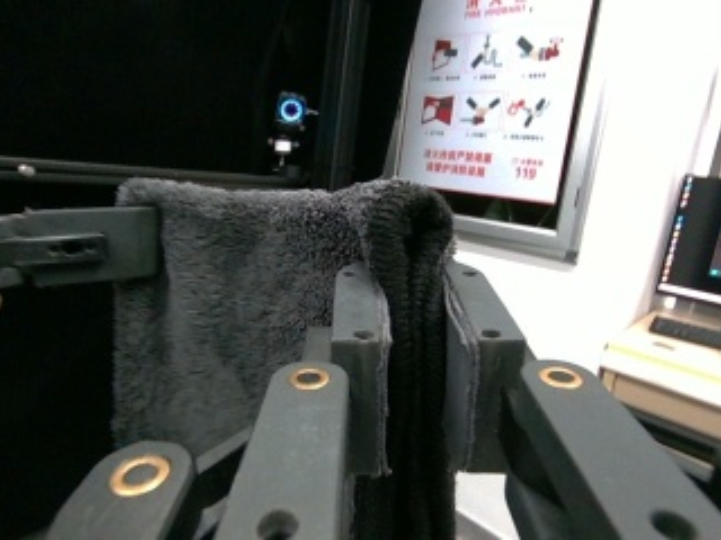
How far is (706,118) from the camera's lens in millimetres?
1513

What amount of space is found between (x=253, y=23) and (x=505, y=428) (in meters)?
1.317

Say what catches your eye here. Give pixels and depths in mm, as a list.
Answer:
- red-and-white poster (501, 95): 1270 mm

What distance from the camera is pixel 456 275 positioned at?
104mm

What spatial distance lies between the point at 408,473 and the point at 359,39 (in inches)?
53.56

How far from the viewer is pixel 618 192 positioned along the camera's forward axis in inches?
45.99

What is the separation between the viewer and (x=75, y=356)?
113.1 cm

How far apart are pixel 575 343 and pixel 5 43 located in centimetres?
134.1

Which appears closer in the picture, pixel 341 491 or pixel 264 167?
pixel 341 491

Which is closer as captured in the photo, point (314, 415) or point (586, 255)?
point (314, 415)

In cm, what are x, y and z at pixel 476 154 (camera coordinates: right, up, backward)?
(31.7, 31.7, -133.4)

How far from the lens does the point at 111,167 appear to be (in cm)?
100.7

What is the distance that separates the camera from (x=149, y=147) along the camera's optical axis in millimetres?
1098

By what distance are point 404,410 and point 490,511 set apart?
151.4 cm

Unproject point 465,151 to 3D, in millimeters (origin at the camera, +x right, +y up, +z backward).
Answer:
(291, 329, -1357)

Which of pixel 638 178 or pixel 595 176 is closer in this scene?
pixel 595 176

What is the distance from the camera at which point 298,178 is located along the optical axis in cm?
135.4

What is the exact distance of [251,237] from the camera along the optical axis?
16.2 centimetres
